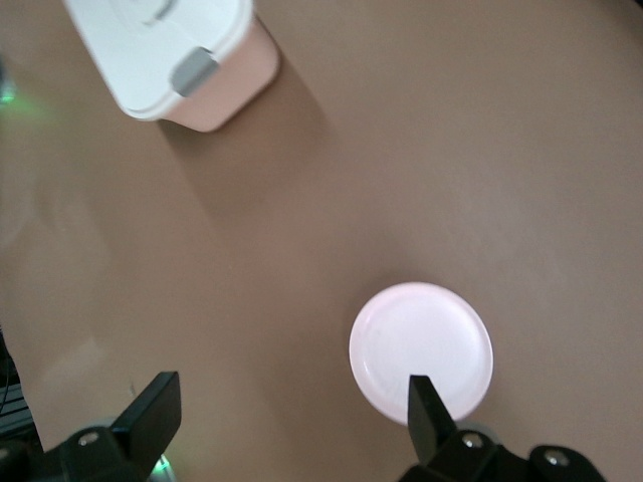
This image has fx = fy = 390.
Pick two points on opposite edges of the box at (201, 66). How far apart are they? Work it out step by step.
Physical size ~ 26.3 cm
Edge pixels: (96, 66), (279, 66)
Apparent size = 279 - 96 = 183 px
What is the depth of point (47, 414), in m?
0.748
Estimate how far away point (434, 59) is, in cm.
54.5
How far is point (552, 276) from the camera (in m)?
0.475
